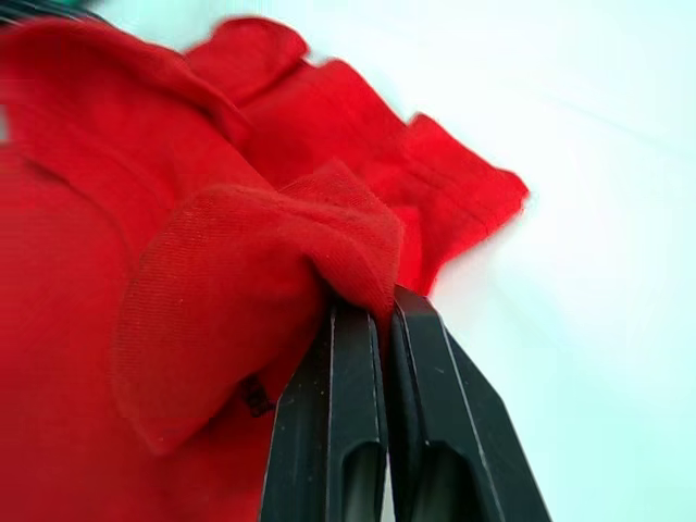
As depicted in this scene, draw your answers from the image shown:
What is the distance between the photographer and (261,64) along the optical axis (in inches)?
8.23

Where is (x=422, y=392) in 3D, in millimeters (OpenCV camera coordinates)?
(11, 19, 61)

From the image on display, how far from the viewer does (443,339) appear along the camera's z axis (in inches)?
2.71

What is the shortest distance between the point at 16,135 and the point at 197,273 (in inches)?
5.74

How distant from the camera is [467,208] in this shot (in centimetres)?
15.3

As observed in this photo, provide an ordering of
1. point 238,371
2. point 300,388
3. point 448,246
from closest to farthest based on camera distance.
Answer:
point 300,388, point 238,371, point 448,246

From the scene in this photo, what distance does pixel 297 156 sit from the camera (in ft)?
0.58

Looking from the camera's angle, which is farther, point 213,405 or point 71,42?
point 71,42

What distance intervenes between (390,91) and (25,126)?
6.31 inches

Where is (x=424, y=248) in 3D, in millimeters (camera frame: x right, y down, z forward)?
(26, -3, 148)

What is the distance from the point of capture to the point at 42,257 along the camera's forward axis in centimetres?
15.7

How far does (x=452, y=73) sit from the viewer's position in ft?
0.69

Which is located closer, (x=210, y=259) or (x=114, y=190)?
(x=210, y=259)

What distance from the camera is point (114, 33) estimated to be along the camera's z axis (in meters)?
0.16

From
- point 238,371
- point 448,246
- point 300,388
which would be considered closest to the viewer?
point 300,388

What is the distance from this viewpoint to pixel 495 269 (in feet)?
0.49

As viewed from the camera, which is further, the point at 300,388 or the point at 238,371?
the point at 238,371

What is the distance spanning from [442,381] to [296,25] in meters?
0.26

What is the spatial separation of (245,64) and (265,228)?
0.520ft

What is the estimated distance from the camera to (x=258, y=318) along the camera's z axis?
0.08 metres

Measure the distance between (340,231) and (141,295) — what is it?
4.3cm

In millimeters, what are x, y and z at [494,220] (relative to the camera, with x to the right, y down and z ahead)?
(52, -13, 152)

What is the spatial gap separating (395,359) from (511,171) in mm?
121
